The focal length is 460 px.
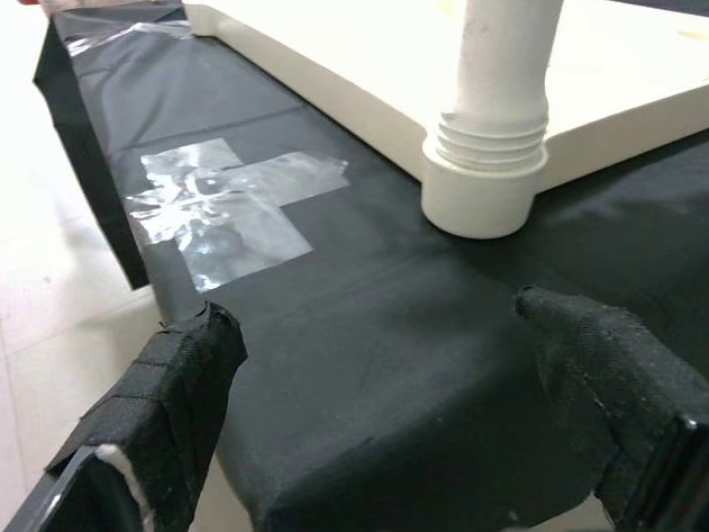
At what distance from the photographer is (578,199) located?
9.92 inches

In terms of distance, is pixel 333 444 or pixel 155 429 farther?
pixel 333 444

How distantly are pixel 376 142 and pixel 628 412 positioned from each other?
260mm

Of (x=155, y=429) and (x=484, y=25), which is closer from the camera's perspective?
(x=155, y=429)

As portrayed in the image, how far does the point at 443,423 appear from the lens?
0.532 ft

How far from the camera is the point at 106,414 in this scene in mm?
66

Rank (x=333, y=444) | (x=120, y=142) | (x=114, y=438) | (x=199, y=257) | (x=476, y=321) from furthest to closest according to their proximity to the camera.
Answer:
(x=120, y=142), (x=199, y=257), (x=476, y=321), (x=333, y=444), (x=114, y=438)

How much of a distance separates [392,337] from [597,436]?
11.0 centimetres

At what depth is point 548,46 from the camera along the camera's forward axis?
7.36 inches

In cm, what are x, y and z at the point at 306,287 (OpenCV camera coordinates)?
(-2.2, 1.0, 20.7)

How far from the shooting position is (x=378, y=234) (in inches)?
9.28

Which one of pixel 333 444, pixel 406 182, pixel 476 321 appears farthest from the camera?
pixel 406 182

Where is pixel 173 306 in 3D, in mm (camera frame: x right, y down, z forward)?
(-80, 18, 203)

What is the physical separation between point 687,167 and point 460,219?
6.53 inches

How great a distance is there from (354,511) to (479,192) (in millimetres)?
142

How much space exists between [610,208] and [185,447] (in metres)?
0.244

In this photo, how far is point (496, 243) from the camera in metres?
0.224

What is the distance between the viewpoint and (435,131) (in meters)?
0.217

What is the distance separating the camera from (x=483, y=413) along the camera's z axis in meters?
0.168

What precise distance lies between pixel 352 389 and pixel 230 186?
16.8 cm

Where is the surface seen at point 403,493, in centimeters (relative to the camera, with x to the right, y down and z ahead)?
(1.8, 8.1, 16.2)

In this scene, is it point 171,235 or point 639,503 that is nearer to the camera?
point 639,503

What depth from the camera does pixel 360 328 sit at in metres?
0.186
